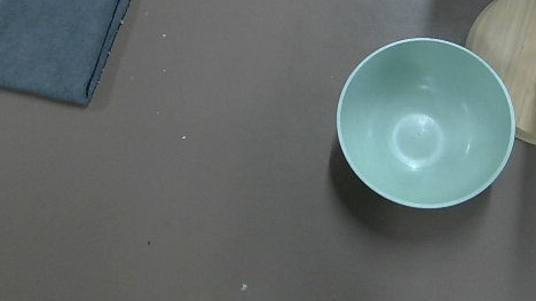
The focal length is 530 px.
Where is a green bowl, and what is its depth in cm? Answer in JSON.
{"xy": [427, 125], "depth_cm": 45.1}
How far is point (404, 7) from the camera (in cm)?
49.7
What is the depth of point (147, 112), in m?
0.480
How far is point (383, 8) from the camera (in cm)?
49.8
